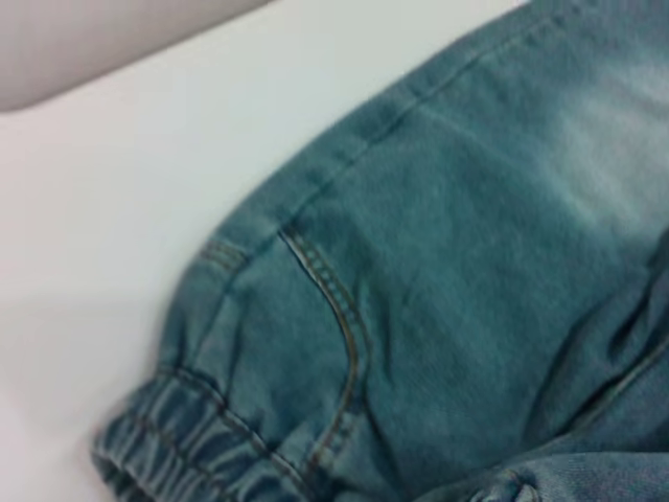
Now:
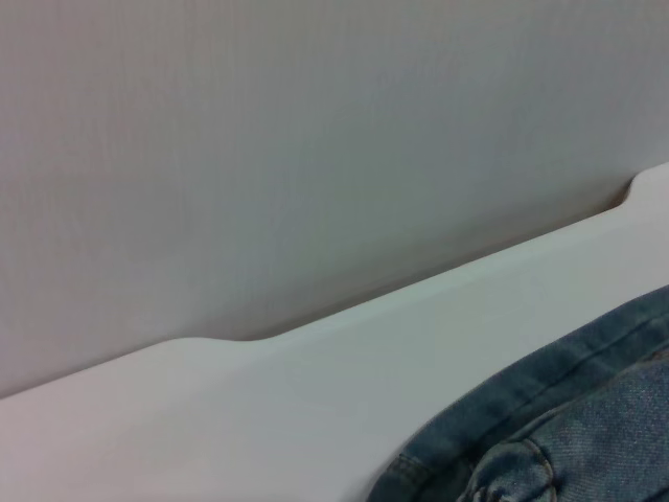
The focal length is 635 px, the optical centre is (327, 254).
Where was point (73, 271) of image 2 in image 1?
out of view
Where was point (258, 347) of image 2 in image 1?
[16, 127]
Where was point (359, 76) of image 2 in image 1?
out of view
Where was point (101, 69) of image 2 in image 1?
out of view
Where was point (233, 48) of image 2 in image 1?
out of view
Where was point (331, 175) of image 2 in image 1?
out of view
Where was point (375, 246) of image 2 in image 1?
out of view
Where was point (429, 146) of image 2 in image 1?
out of view
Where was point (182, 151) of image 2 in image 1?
out of view
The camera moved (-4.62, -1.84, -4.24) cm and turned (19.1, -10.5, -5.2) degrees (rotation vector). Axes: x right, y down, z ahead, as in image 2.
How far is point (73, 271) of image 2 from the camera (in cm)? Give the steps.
Match in image 1: out of view, so can't triangulate
Depth by eye ~ 31.3 cm
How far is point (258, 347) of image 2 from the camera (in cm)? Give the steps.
Match in image 1: (16, 127)
Lens distortion: small
Corrected for the turn = (16, 127) rotated by (-19.1, 10.5, 5.2) degrees = (156, 322)
Shift in x = 156 - 258 = -102 px
Pixels from centre = 156 - 327 = -171 px
Depth = (focal length * move right - pixels from centre * move ahead) / shift = (635 * (-4.62) - (-171) * (-4.24)) / (-102) = (-2933.7 - 725.04) / (-102) = -3658.74 / (-102) = 35.9 cm
